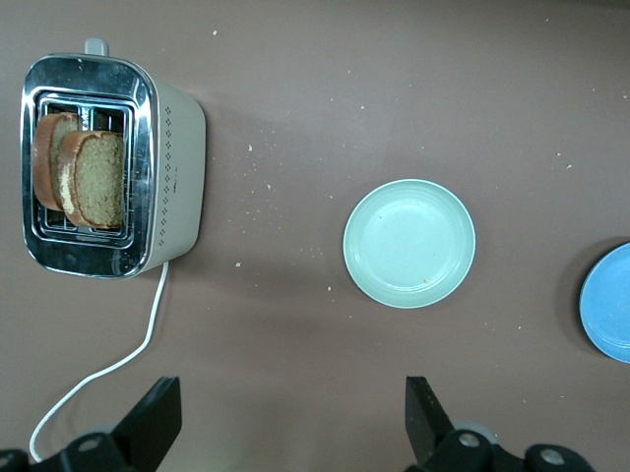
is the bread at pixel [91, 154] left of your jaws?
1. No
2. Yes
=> 2. Yes
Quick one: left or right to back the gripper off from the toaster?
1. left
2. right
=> 2. right
